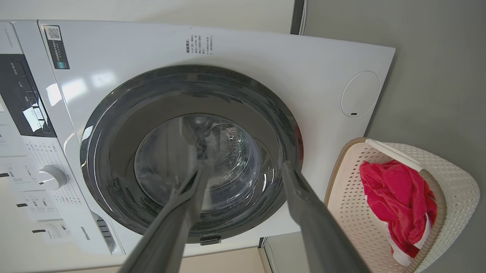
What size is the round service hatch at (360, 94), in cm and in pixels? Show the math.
True size ≈ 10.9 cm
Edges: (351, 117), (370, 71)
Size in the image = √((370 - 351)² + (117 - 71)²) = 50 px
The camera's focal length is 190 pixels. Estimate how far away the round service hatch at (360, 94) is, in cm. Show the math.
Depth = focal length · true size / size in the image = 190 · 10.9 / 50 = 41.4 cm
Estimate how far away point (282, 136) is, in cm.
40.5
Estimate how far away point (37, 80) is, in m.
0.321
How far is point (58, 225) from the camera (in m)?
0.503
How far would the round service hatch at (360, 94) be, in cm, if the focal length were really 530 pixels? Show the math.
Depth = focal length · true size / size in the image = 530 · 10.9 / 50 = 115.5 cm
